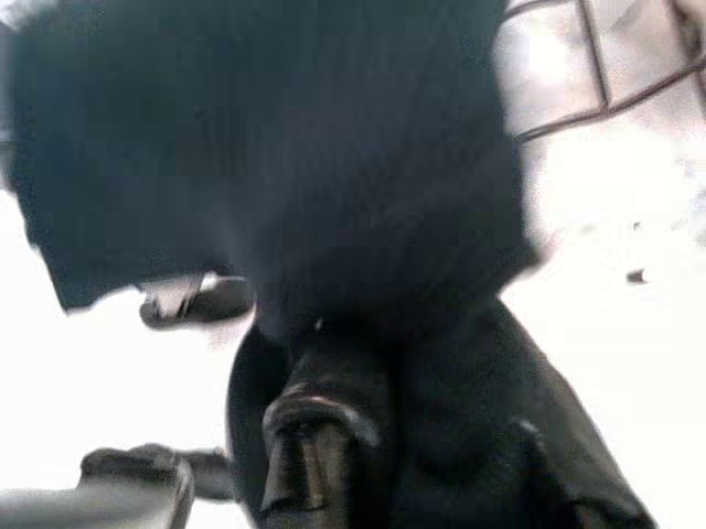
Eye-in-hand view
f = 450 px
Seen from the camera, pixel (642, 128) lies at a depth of 1.01m.
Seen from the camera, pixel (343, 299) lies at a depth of 0.07m.
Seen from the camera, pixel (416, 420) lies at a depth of 0.07m.
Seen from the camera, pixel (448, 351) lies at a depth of 0.07m.
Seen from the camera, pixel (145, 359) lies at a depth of 0.71m.
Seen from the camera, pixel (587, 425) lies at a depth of 0.06m.
